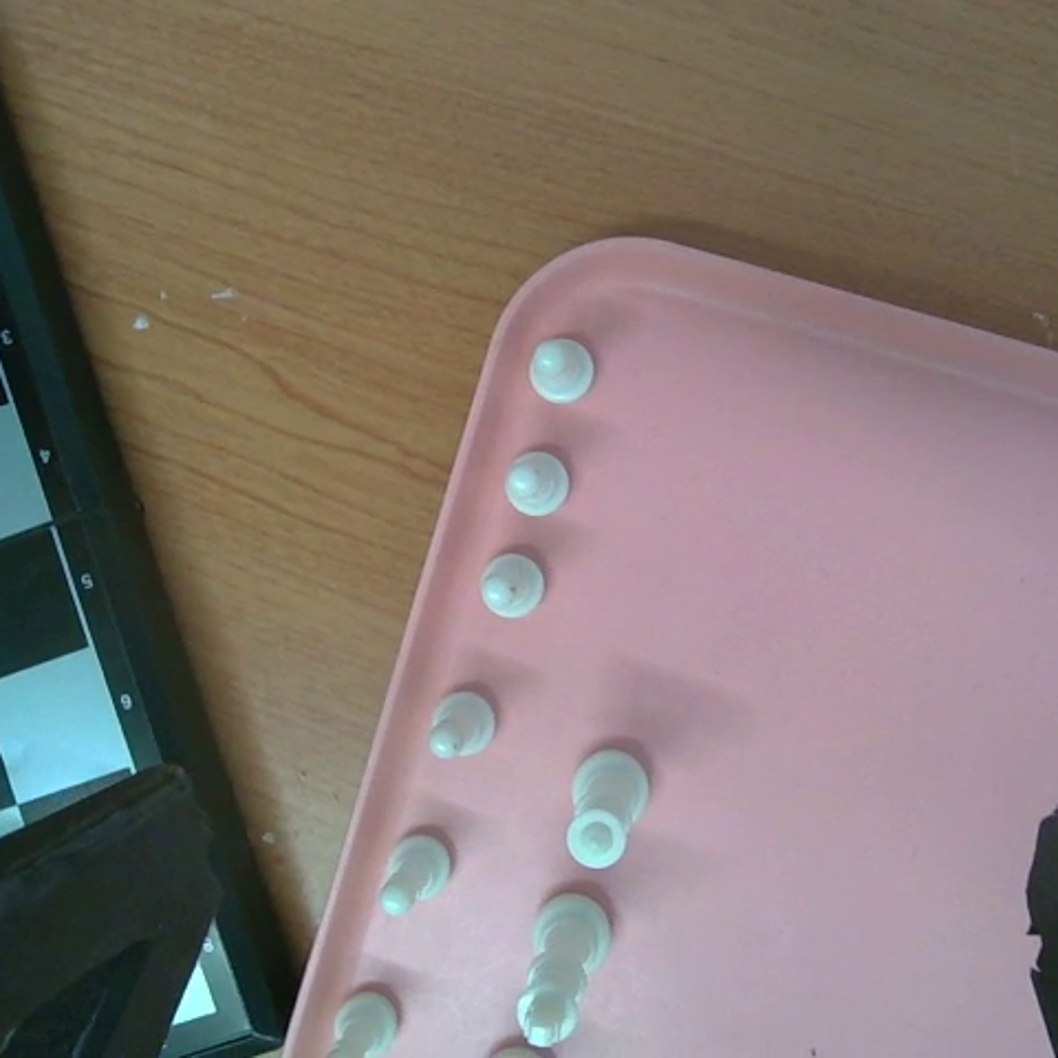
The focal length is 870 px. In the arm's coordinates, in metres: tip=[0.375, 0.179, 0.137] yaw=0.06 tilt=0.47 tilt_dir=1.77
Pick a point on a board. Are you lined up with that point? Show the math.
Board: pixel (49, 671)
Where the gripper would land: (663, 672)
Offset right in the image ≈ -0.153 m
Offset up in the image ≈ -0.001 m
Image right, in the arm's axes = (cos(yaw), sin(yaw)) = (cos(0.06), sin(0.06)) = (0.998, 0.060)
Image up, in the arm's axes = (-sin(yaw), cos(yaw)) = (-0.060, 0.998)
Move = offset right × image right + offset up × image up = -0.153 × (0.998, 0.060) + (-0.001) × (-0.060, 0.998) = (-0.153, -0.010) m
Target = tip + move = (0.375, 0.179) + (-0.153, -0.010) = (0.222, 0.169) m
Length of the move = √((-0.153)² + (-0.010)²) = 0.153 m
Lined up (within 0.02 m)? 0.153 ≥ 0.02, so no
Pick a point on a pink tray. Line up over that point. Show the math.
Pink tray: pixel (902, 574)
Where the gripper would land: (663, 672)
Offset right in the image ≈ 0.059 m
Offset up in the image ≈ 0.025 m
Image right, in the arm's axes = (cos(yaw), sin(yaw)) = (cos(0.06), sin(0.06)) = (0.998, 0.060)
Image up, in the arm's axes = (-sin(yaw), cos(yaw)) = (-0.060, 0.998)
Move = offset right × image right + offset up × image up = 0.059 × (0.998, 0.060) + 0.025 × (-0.060, 0.998) = (0.057, 0.028) m
Target = tip + move = (0.375, 0.179) + (0.057, 0.028) = (0.432, 0.207) m
Length of the move = √(0.057² + 0.028²) = 0.064 m
Lined up already (within 0.02 m)? 0.064 ≥ 0.02, so no
